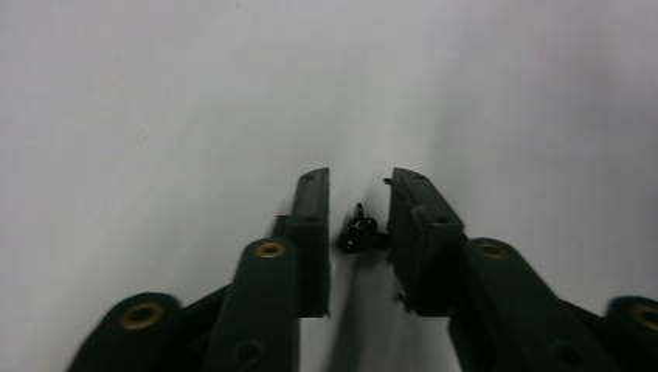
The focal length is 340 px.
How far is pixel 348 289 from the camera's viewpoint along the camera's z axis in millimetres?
107

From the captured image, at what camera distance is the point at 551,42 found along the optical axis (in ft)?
0.533

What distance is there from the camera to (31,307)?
0.102 m

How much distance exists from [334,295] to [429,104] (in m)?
0.089

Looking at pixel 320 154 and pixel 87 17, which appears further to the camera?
pixel 87 17

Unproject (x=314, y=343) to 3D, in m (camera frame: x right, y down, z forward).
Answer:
(-0.004, 0.046, 0.098)

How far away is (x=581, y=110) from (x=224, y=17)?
17.3 centimetres

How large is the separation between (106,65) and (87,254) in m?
0.094

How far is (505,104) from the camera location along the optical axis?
0.143 meters

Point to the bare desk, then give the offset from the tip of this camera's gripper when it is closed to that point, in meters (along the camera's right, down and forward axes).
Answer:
(154,117), offset (-0.083, -0.035, 0.028)

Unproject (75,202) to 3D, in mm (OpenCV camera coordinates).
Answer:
(-91, 6, 120)

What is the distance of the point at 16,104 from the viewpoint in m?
0.143

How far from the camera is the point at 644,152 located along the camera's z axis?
13.0cm

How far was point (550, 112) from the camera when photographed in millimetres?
141

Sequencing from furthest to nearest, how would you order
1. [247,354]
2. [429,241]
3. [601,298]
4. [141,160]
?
[141,160] > [601,298] > [429,241] > [247,354]

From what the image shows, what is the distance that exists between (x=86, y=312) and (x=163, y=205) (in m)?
0.039

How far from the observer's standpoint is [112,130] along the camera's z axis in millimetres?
136
